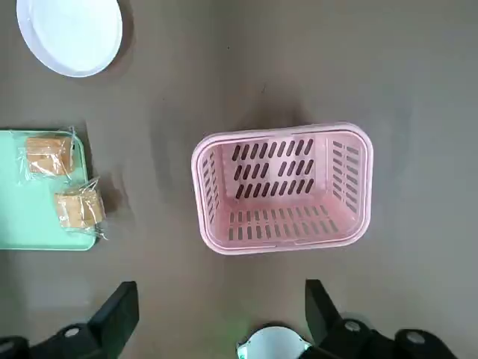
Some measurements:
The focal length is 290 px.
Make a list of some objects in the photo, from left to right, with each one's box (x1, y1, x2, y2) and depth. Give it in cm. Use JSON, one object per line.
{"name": "green tray", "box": [0, 130, 96, 251], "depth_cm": 63.6}
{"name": "white plate", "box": [16, 0, 122, 77], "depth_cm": 52.9}
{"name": "wrapped bread", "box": [25, 137, 74, 176], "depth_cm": 54.9}
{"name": "wrapped bread", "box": [55, 188, 104, 229], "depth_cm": 57.0}
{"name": "pink plastic basket", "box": [192, 123, 373, 254], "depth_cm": 60.3}

